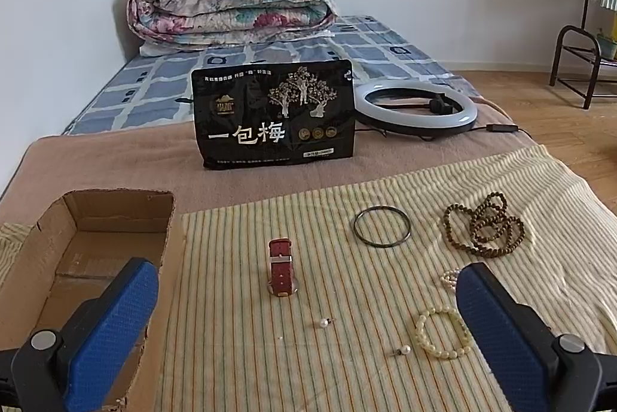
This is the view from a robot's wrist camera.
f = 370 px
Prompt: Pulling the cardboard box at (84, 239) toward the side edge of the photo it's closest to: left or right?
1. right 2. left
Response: 2

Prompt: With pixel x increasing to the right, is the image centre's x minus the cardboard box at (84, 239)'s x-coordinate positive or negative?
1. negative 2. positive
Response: 2

